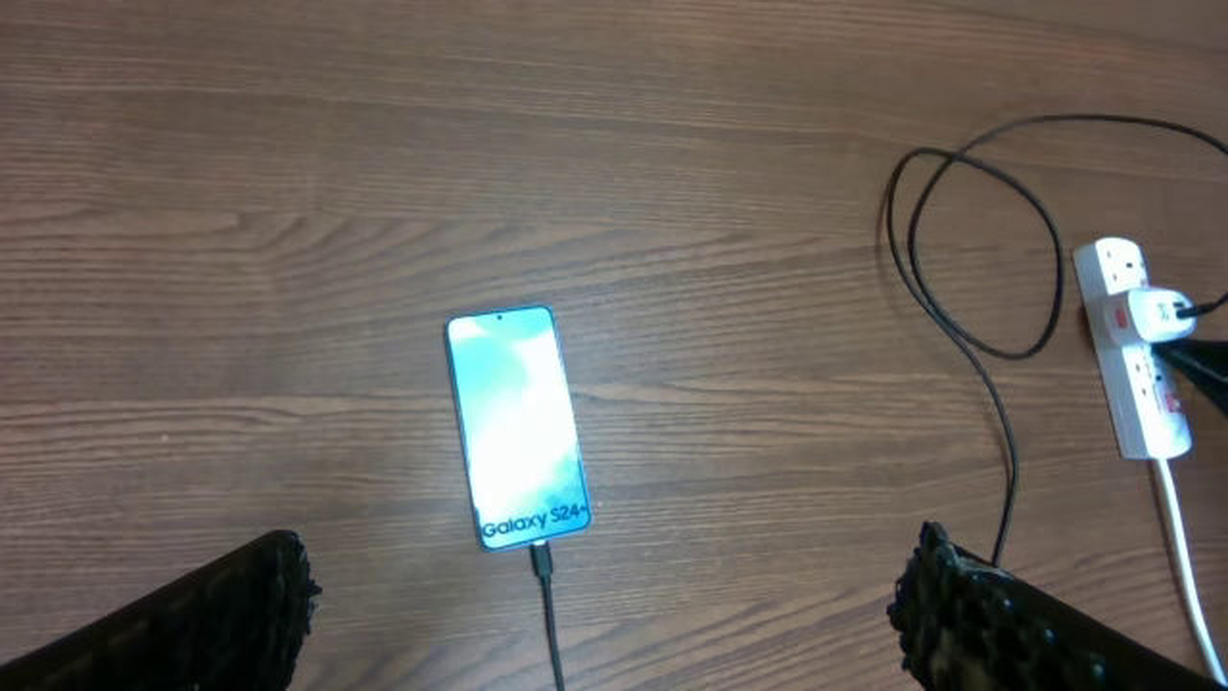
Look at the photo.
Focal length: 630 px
<question>in camera coordinates (x right, y down, z forward), what is the position of the socket? use centimeters.</question>
<answer>(47.6, 3.5, 56.0)</answer>
<question>Identify the phone and give its position relative to the camera as x, y, z in centimeters, using the axes x right, y down, z forward.</question>
<answer>(-7.6, 0.5, 42.9)</answer>
